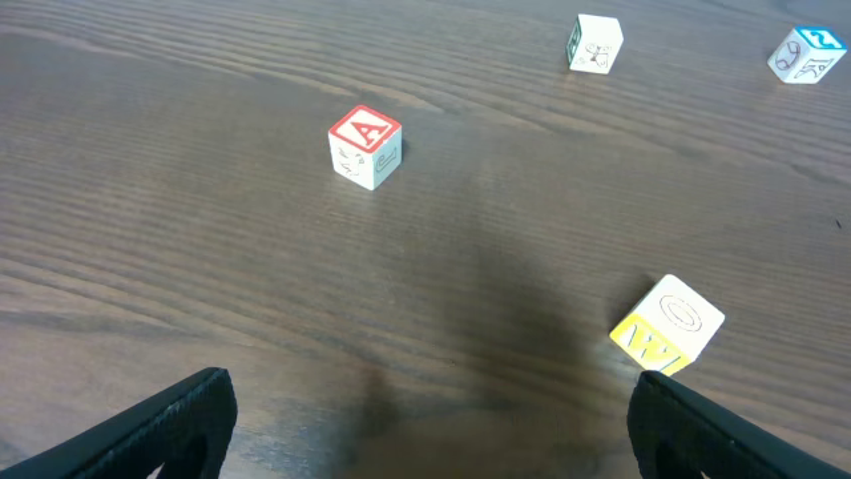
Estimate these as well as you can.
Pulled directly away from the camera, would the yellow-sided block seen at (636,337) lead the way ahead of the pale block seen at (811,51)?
no

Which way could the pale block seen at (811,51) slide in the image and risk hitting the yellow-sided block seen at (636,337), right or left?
left

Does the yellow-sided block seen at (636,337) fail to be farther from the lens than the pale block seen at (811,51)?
yes

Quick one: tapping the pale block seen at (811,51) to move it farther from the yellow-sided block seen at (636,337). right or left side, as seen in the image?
left

